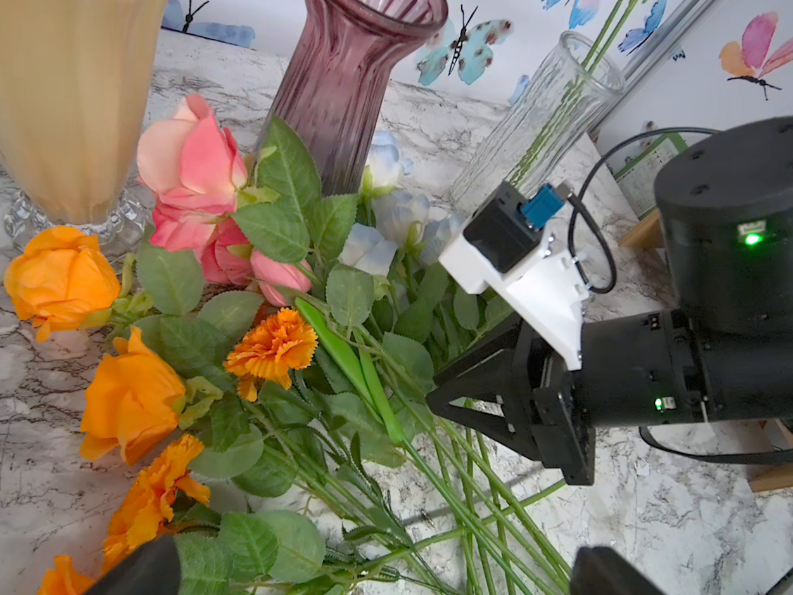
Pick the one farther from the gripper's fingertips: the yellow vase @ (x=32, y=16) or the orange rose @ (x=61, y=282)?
the orange rose
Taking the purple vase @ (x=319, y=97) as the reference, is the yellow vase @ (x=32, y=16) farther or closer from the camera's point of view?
closer
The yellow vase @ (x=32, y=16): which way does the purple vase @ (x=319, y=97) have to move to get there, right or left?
left
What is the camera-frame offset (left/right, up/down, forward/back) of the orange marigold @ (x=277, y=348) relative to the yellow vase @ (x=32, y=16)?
right 7.2 centimetres / down 12.6 centimetres / forward 10.0 centimetres
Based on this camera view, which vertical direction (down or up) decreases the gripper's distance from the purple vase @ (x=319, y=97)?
up
